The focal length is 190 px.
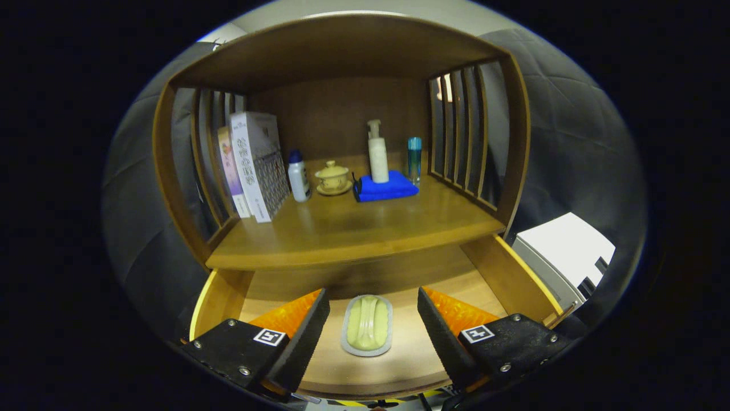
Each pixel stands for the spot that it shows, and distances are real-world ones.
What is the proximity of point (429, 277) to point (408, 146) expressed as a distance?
0.340 meters

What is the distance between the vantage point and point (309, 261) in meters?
0.240

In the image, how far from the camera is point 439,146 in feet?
1.518

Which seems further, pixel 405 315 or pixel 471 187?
pixel 471 187

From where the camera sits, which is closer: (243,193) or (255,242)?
(255,242)

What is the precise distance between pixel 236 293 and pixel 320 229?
0.229m

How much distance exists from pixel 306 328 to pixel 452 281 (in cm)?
30.5

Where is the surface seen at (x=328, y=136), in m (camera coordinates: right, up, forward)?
(-0.113, 0.238, 0.458)

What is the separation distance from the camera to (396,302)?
282 mm

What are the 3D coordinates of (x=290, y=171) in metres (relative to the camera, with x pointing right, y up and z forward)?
(-0.173, 0.102, 0.368)

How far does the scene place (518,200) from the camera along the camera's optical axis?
0.241 metres

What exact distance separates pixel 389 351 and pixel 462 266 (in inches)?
9.30

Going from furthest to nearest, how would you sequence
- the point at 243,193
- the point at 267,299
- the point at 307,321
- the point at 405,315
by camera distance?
the point at 243,193 → the point at 267,299 → the point at 405,315 → the point at 307,321

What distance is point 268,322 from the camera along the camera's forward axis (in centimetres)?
8.1

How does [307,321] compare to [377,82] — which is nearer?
[307,321]

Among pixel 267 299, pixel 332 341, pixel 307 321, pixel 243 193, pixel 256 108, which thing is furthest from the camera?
pixel 256 108

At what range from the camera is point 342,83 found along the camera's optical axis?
0.381 m

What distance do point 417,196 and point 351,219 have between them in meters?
0.165

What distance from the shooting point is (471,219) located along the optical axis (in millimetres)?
299

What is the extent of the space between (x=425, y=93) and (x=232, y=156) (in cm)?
53.0

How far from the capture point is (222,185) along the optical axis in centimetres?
29.5

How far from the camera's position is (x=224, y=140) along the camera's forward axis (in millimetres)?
262

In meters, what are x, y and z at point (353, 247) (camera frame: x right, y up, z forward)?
(-0.024, -0.057, 0.263)
